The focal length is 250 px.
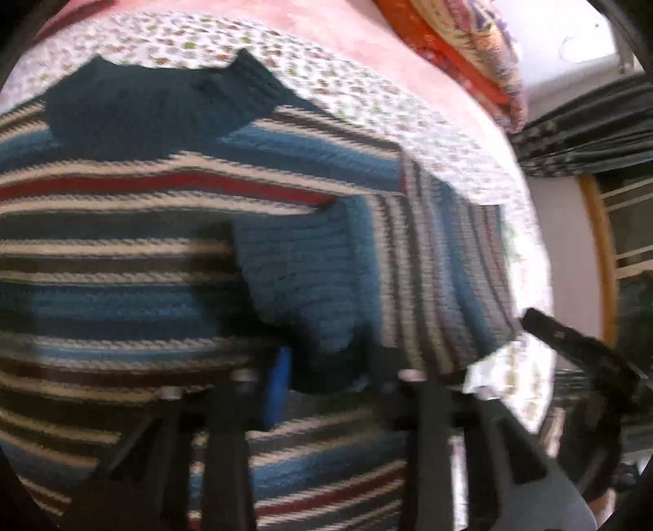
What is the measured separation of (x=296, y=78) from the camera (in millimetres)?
171

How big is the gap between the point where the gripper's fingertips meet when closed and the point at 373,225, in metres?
0.071

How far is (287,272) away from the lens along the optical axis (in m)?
0.117

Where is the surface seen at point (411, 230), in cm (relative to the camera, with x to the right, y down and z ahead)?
(6.0, -2.7, 17.1)

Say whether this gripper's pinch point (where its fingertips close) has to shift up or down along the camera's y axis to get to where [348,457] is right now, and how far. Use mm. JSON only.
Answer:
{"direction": "down", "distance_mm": 87}

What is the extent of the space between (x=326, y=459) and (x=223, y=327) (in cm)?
10.2

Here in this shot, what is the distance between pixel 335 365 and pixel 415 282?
8.5 cm

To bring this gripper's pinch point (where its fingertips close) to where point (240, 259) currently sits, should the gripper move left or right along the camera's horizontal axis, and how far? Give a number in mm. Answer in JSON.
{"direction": "left", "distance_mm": 39}

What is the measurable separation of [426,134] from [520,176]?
0.558 meters

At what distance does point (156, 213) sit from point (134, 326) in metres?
0.055

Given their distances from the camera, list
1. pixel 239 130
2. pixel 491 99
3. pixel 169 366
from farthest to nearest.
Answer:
pixel 491 99
pixel 239 130
pixel 169 366

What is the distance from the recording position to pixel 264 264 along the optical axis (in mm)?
112

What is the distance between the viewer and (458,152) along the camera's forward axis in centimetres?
29.6

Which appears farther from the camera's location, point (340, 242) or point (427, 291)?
point (427, 291)

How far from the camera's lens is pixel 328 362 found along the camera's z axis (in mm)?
112

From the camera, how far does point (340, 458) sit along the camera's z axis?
0.126 m

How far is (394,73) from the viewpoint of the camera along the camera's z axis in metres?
0.270

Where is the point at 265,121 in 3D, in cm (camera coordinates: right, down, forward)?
(-3.9, -9.2, 13.3)

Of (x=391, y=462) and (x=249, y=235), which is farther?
(x=391, y=462)

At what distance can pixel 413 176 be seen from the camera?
198 millimetres

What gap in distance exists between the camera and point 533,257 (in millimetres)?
429

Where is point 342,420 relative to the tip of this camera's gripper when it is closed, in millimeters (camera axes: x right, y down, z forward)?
(9, 57, 1)

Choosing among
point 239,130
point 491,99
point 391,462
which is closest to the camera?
point 239,130

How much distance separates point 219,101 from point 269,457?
8.16 inches

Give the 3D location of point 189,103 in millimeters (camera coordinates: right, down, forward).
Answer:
(-84, -100, 109)

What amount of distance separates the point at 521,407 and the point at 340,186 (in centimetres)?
48.2

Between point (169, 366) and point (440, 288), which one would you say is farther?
point (440, 288)
